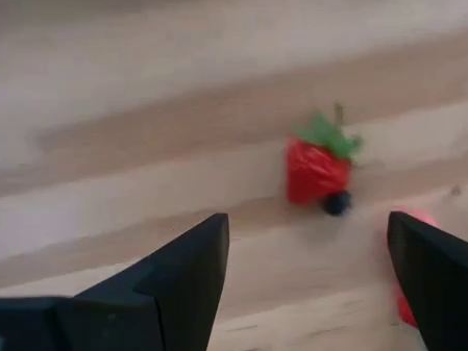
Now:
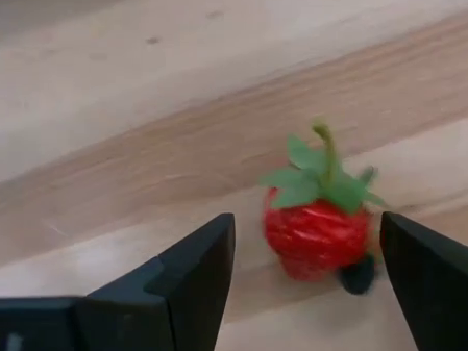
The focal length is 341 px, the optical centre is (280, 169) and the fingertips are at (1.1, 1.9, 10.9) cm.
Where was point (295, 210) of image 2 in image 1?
[311, 149]
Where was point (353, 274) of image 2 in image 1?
[335, 200]
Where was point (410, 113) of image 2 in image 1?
[376, 104]
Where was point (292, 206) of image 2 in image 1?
[309, 146]
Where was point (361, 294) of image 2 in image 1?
[336, 215]
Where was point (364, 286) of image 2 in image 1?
[339, 209]
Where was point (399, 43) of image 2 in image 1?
[373, 57]
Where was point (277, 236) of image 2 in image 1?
[297, 165]
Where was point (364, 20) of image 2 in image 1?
[350, 39]
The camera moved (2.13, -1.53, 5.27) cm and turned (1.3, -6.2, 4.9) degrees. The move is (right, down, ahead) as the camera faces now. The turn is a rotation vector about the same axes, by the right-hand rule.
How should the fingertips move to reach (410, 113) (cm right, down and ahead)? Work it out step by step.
Match in image 1: (376, 104)
Lens distortion: small
With the camera's turn undone = (376, 104) rotated by (-1.3, 6.2, -4.9) degrees = (411, 100)
Parallax in y = 100 - 113 = -13 px
Pixels from centre = 100 - 169 = -69 px
Depth = (focal length * move down - pixels from centre * move ahead) / parallax = (341 * (-1.53) - (-69) * 5.27) / (-13) = (-521.73 - (-363.63)) / (-13) = -158.1 / (-13) = 12.2 cm
Right of the camera = (x - centre x) * depth / focal length = (410 - 280) * 12.2 / 341 = 4.7 cm
Down from the camera = (y - centre y) * depth / focal length = (113 - 169) * 12.2 / 341 = -2.0 cm
Offset = (right, down, depth) - fingertips = (4.7, -2.0, 12.2) - (1.1, 1.9, 10.9) = (3.6, -3.9, 1.3) cm
Between the fingers? no
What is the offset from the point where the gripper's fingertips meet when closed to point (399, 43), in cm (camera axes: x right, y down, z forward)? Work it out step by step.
Match in image 1: (373, 57)
Lens distortion: small
With the camera's turn undone = (373, 57) rotated by (-1.3, 6.2, -4.9) degrees = (403, 52)
Parallax in y = 52 - 43 = 9 px, too small to triangulate
Estimated depth ≈ 11.5 cm
Right of the camera = (x - centre x) * depth / focal length = (399 - 280) * 11.5 / 341 = 4.0 cm
Down from the camera = (y - centre y) * depth / focal length = (43 - 169) * 11.5 / 341 = -4.2 cm
Offset = (right, down, depth) - fingertips = (4.0, -4.2, 11.5) - (1.1, 1.9, 10.9) = (2.9, -6.1, 0.6) cm
Between the fingers? no
